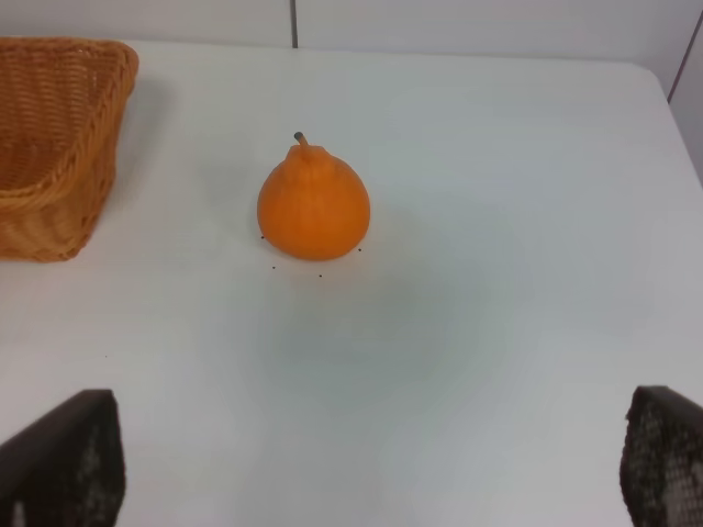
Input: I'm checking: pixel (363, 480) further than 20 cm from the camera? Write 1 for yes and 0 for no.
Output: 1
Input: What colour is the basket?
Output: Brown
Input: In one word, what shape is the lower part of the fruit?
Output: Round
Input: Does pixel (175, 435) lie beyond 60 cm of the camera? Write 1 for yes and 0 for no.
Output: 0
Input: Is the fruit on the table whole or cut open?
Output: The fruit is whole.
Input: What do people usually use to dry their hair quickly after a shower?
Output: A hair dryer
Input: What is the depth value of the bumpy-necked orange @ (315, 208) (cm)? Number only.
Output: 46.3
